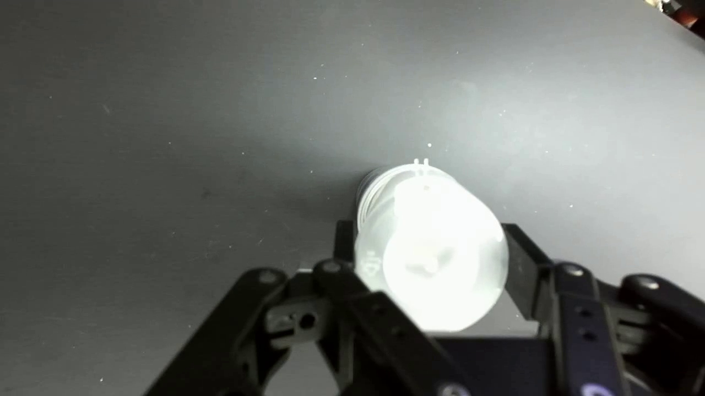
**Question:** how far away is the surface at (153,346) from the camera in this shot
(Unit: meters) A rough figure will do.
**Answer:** 0.39

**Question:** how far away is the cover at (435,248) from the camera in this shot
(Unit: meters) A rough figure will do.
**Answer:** 0.16

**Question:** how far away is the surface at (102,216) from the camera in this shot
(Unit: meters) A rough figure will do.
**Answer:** 0.38

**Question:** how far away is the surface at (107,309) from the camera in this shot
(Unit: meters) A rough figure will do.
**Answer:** 0.39

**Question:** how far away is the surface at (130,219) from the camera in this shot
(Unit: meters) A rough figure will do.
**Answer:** 0.38

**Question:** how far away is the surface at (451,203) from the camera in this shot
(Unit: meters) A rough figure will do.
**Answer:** 0.16

